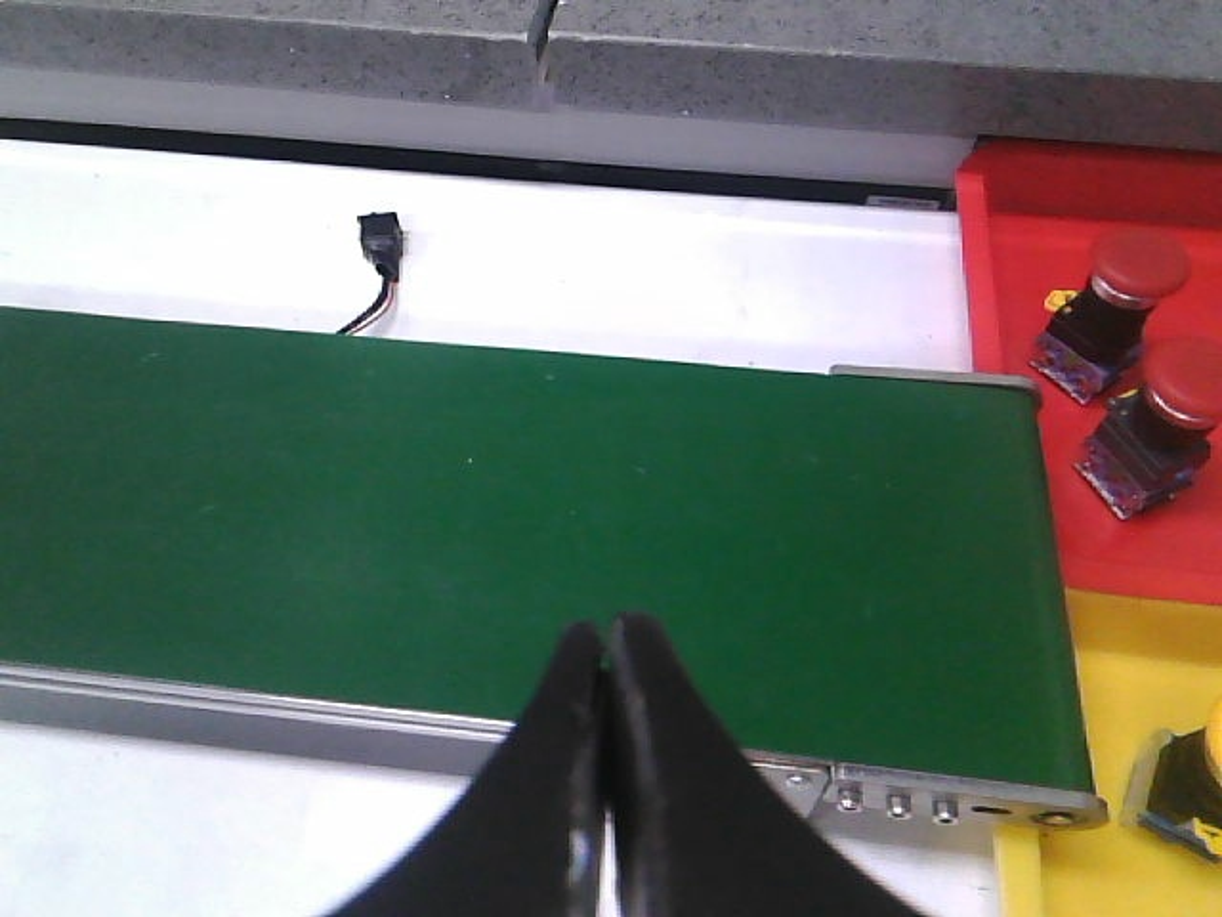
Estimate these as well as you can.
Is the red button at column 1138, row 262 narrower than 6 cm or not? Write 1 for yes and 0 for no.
1
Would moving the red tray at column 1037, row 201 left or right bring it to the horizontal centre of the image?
left
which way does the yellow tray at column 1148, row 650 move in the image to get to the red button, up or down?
up
